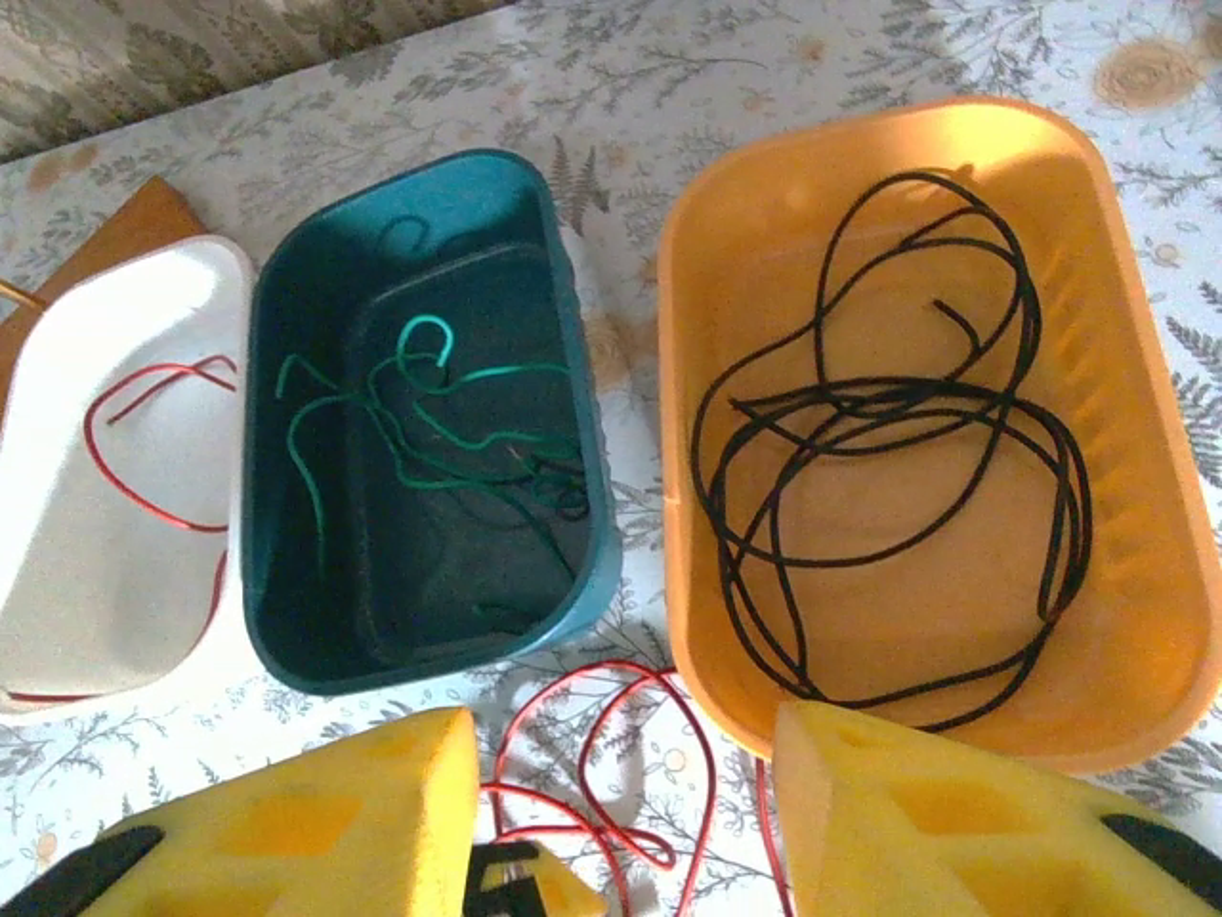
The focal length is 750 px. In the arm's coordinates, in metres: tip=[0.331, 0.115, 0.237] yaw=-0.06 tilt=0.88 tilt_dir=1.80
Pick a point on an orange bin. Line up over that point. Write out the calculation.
Orange bin: at (1146, 478)
Spot straight below the gripper: (806, 756)
Error right in the picture ≈ 0.122 m
Error up in the picture ≈ 0.080 m
Picture right, in the arm's axes = (cos(yaw), sin(yaw)) = (cos(-0.06), sin(-0.06)) = (0.998, -0.060)
Picture up, in the arm's axes = (-sin(yaw), cos(yaw)) = (0.060, 0.998)
Move = error right × picture right + error up × picture up = 0.122 × (0.998, -0.060) + 0.080 × (0.060, 0.998) = (0.127, 0.073) m
Target = tip + move = (0.331, 0.115) + (0.127, 0.073) = (0.458, 0.188) m
Distance to move = √(0.127² + 0.073²) = 0.146 m
Already lined up (within 0.02 m)? 0.146 ≥ 0.02, so no
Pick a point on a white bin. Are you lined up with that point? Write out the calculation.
White bin: at (77, 574)
Spot straight below the gripper: (806, 756)
Error right in the picture ≈ -0.369 m
Error up in the picture ≈ 0.096 m
Picture right, in the arm's axes = (cos(yaw), sin(yaw)) = (cos(-0.06), sin(-0.06)) = (0.998, -0.060)
Picture up, in the arm's axes = (-sin(yaw), cos(yaw)) = (0.060, 0.998)
Move = error right × picture right + error up × picture up = -0.369 × (0.998, -0.060) + 0.096 × (0.060, 0.998) = (-0.363, 0.118) m
Target = tip + move = (0.331, 0.115) + (-0.363, 0.118) = (-0.032, 0.233) m
Distance to move = √((-0.363)² + 0.118²) = 0.382 m
Lined up (within 0.02 m)? 0.382 ≥ 0.02, so no
